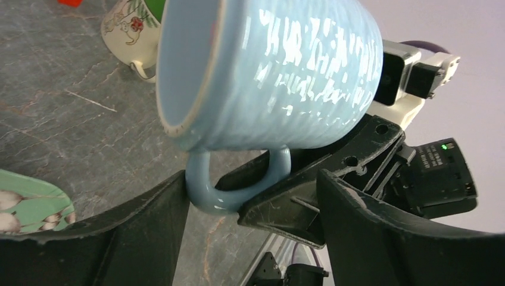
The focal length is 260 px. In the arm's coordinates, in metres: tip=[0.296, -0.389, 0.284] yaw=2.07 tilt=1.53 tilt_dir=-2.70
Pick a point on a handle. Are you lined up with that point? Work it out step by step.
Handle: at (216, 202)
Where the gripper would land if lowered vertically: (237, 181)
Offset right in the image ≈ -0.016 m
Offset up in the image ≈ -0.019 m
Image right, in the arm's axes = (cos(yaw), sin(yaw)) = (cos(2.07), sin(2.07)) = (-0.479, 0.878)
Image up, in the arm's axes = (-sin(yaw), cos(yaw)) = (-0.878, -0.479)
Move = offset right × image right + offset up × image up = -0.016 × (-0.479, 0.878) + (-0.019) × (-0.878, -0.479) = (0.024, -0.005) m
Target = tip + move = (0.296, -0.389) + (0.024, -0.005) = (0.320, -0.394) m
Length of the move = √(0.024² + (-0.005)²) = 0.025 m
Lined up (within 0.02 m)? 0.025 ≥ 0.02, so no
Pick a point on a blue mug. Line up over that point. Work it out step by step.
Blue mug: at (268, 65)
Where the gripper would land if lowered vertically: (237, 181)
Offset right in the image ≈ -0.058 m (as if seen from straight overhead; perspective puts the point's pixel right of the landing spot)
Offset up in the image ≈ 0.000 m
Image right, in the arm's axes = (cos(yaw), sin(yaw)) = (cos(2.07), sin(2.07)) = (-0.479, 0.878)
Image up, in the arm's axes = (-sin(yaw), cos(yaw)) = (-0.878, -0.479)
Move = offset right × image right + offset up × image up = -0.058 × (-0.479, 0.878) + 0.000 × (-0.878, -0.479) = (0.028, -0.051) m
Target = tip + move = (0.296, -0.389) + (0.028, -0.051) = (0.324, -0.440) m
Length of the move = √(0.028² + (-0.051)²) = 0.058 m
Lined up before moving (within 0.02 m)? 0.058 ≥ 0.02, so no
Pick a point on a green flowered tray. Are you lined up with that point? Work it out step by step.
Green flowered tray: at (37, 210)
Where the gripper would land if lowered vertically: (237, 181)
Offset right in the image ≈ -0.037 m
Offset up in the image ≈ 0.030 m (as if seen from straight overhead; perspective puts the point's pixel below the landing spot)
Image right, in the arm's axes = (cos(yaw), sin(yaw)) = (cos(2.07), sin(2.07)) = (-0.479, 0.878)
Image up, in the arm's axes = (-sin(yaw), cos(yaw)) = (-0.878, -0.479)
Move = offset right × image right + offset up × image up = -0.037 × (-0.479, 0.878) + 0.030 × (-0.878, -0.479) = (-0.009, -0.047) m
Target = tip + move = (0.296, -0.389) + (-0.009, -0.047) = (0.287, -0.436) m
Length of the move = √((-0.009)² + (-0.047)²) = 0.048 m
Lined up (within 0.02 m)? 0.048 ≥ 0.02, so no
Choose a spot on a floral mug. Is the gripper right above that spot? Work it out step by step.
Floral mug: at (130, 23)
Where the gripper would land if lowered vertically: (237, 181)
Offset right in the image ≈ -0.053 m
Offset up in the image ≈ 0.290 m
Image right, in the arm's axes = (cos(yaw), sin(yaw)) = (cos(2.07), sin(2.07)) = (-0.479, 0.878)
Image up, in the arm's axes = (-sin(yaw), cos(yaw)) = (-0.878, -0.479)
Move = offset right × image right + offset up × image up = -0.053 × (-0.479, 0.878) + 0.290 × (-0.878, -0.479) = (-0.229, -0.185) m
Target = tip + move = (0.296, -0.389) + (-0.229, -0.185) = (0.067, -0.574) m
Length of the move = √((-0.229)² + (-0.185)²) = 0.294 m
Lined up (within 0.02 m)? 0.294 ≥ 0.02, so no
